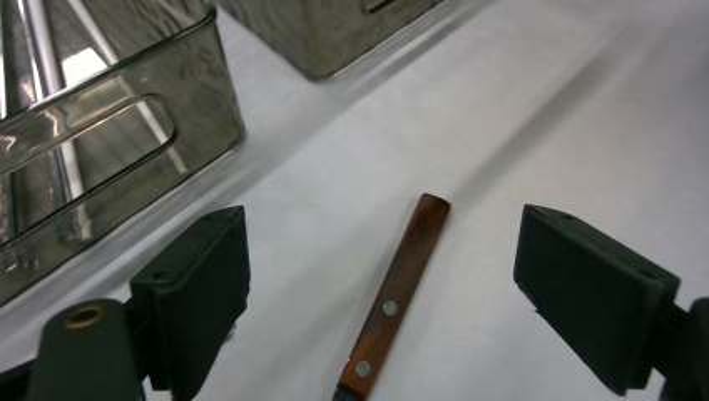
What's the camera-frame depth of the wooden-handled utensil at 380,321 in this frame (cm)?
15 centimeters

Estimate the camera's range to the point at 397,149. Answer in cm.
20 centimeters

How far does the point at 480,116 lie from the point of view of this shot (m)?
0.22 meters

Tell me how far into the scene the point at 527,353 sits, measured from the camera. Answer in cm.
16 centimeters

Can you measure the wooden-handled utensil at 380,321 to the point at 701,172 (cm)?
21 centimeters

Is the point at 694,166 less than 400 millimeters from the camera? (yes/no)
yes

